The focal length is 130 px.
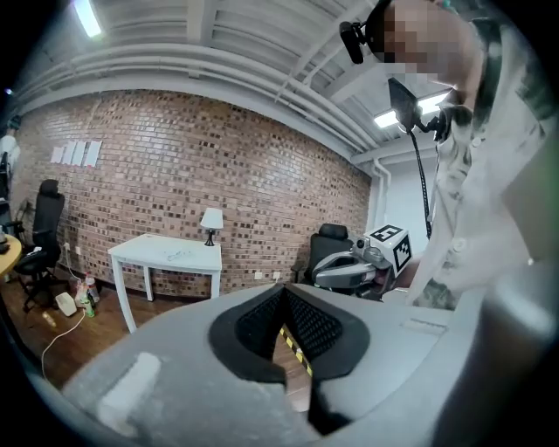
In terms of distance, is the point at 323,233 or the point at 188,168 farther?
the point at 323,233

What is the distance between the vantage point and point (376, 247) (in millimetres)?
217

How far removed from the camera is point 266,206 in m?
1.517

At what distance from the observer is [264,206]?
1.501 metres

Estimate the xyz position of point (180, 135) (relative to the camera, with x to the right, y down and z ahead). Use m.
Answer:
(-1.026, -0.873, 1.005)

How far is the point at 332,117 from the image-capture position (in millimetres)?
1375

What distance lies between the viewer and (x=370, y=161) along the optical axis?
2.016 meters

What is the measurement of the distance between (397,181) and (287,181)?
6.780 feet

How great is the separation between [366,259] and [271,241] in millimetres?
1405

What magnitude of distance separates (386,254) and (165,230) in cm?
157.8

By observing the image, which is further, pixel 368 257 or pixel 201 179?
pixel 201 179

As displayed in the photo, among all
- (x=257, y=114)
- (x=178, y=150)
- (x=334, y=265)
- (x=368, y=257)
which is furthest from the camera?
(x=257, y=114)

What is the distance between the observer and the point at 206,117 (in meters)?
1.091

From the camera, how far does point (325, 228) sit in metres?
1.544

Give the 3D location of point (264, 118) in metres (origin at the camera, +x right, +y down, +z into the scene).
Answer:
(-0.208, -1.277, 1.379)

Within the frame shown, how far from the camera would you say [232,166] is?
129.4cm

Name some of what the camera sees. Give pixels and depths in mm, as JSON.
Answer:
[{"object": "small lamp", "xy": [210, 220], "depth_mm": 1104}]

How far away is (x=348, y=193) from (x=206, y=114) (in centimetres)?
239.8
